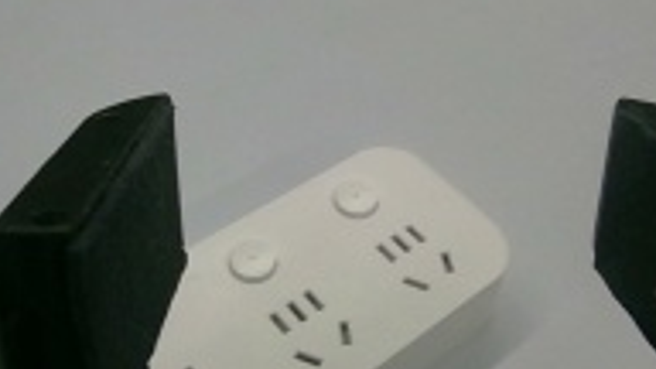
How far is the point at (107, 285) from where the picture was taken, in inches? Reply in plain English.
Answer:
Depth: 3.2 in.
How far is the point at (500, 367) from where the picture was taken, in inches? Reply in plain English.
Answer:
Depth: 9.7 in.
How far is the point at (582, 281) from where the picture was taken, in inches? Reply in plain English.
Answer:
Depth: 10.6 in.
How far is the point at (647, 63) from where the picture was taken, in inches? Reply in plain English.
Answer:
Depth: 14.2 in.
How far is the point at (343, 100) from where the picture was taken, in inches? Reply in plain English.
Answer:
Depth: 13.0 in.
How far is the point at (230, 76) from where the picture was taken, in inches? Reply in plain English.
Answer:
Depth: 13.3 in.
